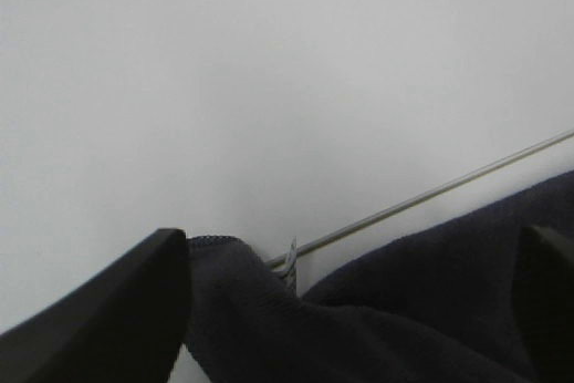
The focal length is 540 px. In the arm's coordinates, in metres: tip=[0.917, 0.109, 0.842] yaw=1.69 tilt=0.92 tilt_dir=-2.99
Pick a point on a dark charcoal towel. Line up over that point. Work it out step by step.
Dark charcoal towel: pixel (409, 329)
Spot straight below the gripper: (356, 352)
Gap right in the image ≈ 0.022 m
Gap up in the image ≈ 0.008 m
Image right, in the arm's axes = (cos(yaw), sin(yaw)) = (cos(1.69), sin(1.69)) = (-0.119, 0.993)
Image up, in the arm's axes = (-sin(yaw), cos(yaw)) = (-0.993, -0.119)
Move = gap right · image right + gap up · image up = 0.022 · (-0.119, 0.993) + 0.008 · (-0.993, -0.119) = (-0.011, 0.021) m
New position = tip + move = (0.917, 0.109) + (-0.011, 0.021) = (0.906, 0.130) m
Length of the move = √((-0.011)² + 0.021²) = 0.024 m
Lined up before moving (within 0.02 m)? 0.024 ≥ 0.02, so no
